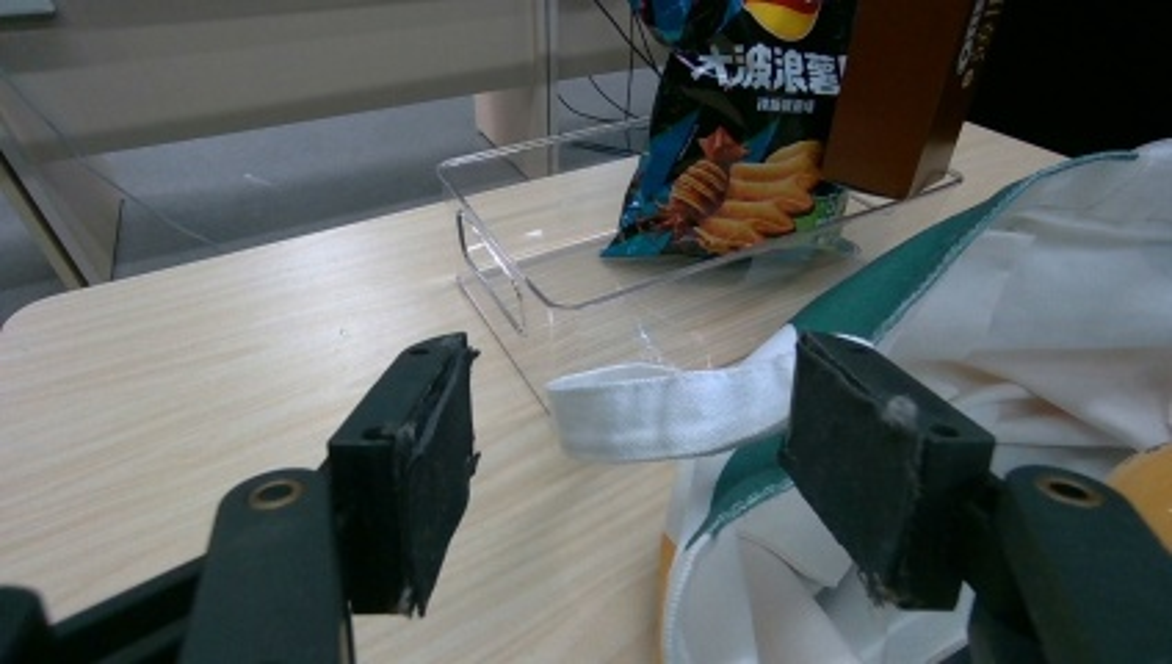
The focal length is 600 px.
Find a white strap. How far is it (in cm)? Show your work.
Position in the image: (664, 410)
Edges: (673, 370), (693, 456)
Size in the image = √((693 − 673)² + (456 − 370)²) = 88 px
Physical size ≈ 2.4 cm
Distance = focal length × physical size ÷ size in the image = 600 × 2.4 ÷ 88 = 16.4 cm
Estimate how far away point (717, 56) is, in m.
0.302
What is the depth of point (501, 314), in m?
0.359
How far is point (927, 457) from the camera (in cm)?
6.8
